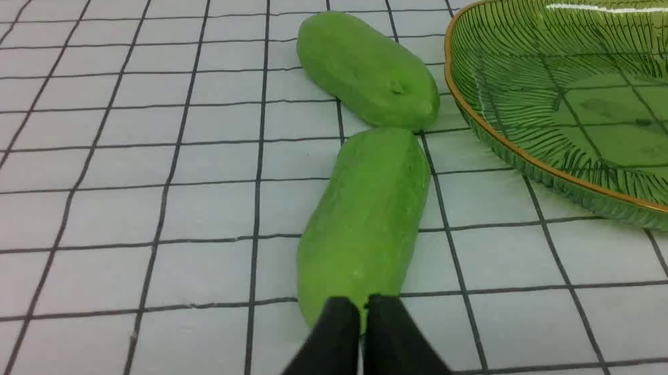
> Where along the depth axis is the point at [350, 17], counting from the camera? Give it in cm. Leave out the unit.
39.4
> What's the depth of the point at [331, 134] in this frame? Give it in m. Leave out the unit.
0.358
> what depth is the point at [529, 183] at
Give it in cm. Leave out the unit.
32.4
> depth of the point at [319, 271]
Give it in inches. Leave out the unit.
9.3
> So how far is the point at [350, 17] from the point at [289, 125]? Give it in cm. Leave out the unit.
8.7
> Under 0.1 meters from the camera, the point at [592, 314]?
No.
